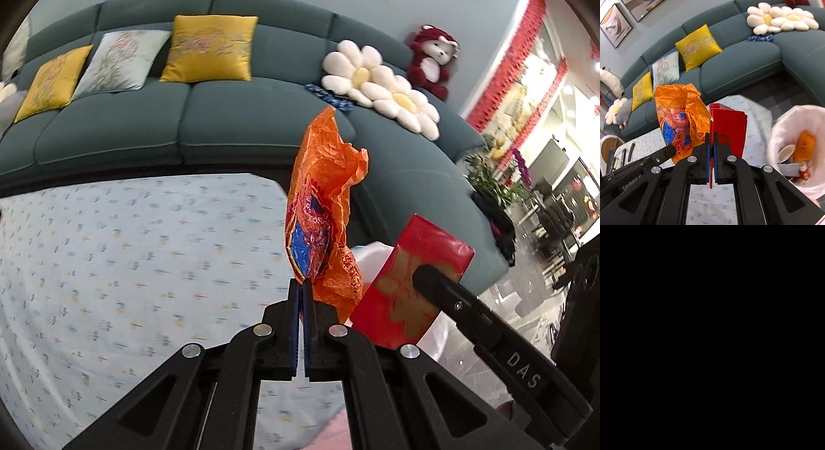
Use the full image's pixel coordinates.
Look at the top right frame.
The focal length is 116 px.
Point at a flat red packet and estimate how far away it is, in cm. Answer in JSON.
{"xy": [729, 124], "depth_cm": 12.4}
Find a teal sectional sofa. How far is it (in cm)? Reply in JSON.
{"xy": [739, 62], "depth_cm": 79.1}
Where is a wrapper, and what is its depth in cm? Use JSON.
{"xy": [679, 120], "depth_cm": 17.0}
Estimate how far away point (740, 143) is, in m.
0.127
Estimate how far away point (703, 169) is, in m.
0.073
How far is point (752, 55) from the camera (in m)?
0.761
